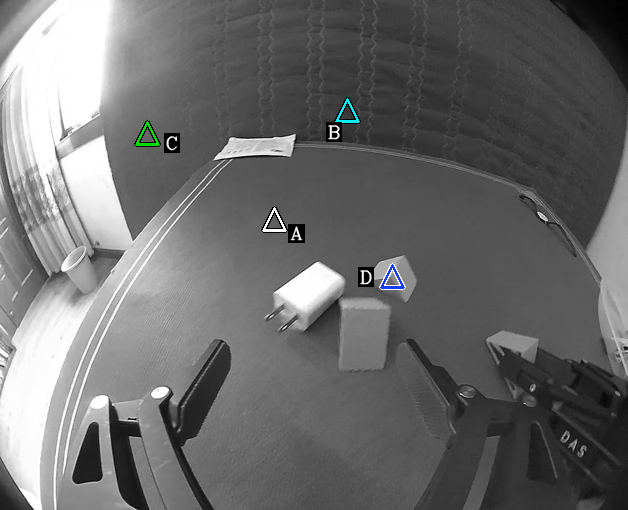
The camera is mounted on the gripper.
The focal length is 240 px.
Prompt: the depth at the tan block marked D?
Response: 0.181 meters.

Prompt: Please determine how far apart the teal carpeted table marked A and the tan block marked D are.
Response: 0.145 meters.

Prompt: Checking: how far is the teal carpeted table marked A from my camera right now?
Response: 0.260 meters.

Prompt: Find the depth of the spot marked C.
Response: 0.443 meters.

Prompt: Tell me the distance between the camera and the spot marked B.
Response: 0.408 meters.

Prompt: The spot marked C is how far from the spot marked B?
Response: 0.511 meters.

